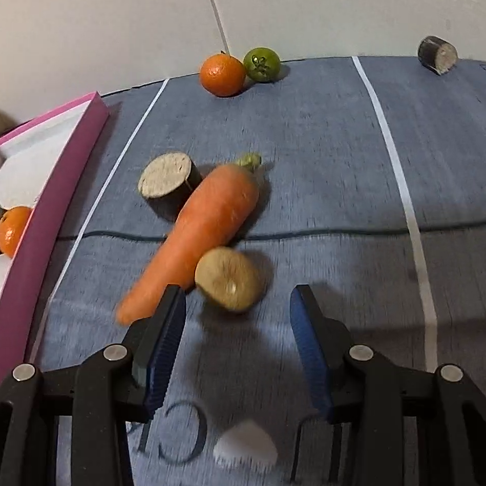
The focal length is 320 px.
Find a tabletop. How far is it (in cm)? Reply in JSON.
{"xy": [474, 159], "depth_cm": 15.3}
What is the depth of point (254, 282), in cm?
12.7
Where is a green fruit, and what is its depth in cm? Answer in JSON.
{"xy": [262, 64], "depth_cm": 24.5}
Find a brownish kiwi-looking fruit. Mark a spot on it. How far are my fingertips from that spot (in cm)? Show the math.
Where the fingertips would meet: pixel (241, 296), depth ≈ 12.9 cm
Brownish kiwi-looking fruit: pixel (230, 279), depth ≈ 12.3 cm
Ahead = object depth − fingertip depth = 12.3 − 12.9 = -0.6 cm
Right of the fingertips ≈ -0.5 cm
Down from the fingertips ≈ -0.9 cm
Straight-line distance = √(ahead² + right² + down²) = √((-0.6)² + (-0.5)² + (-0.9)²) = 1.2 cm
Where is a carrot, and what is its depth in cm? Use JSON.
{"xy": [201, 233], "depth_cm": 14.1}
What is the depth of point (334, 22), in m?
0.246
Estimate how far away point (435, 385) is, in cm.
6.2
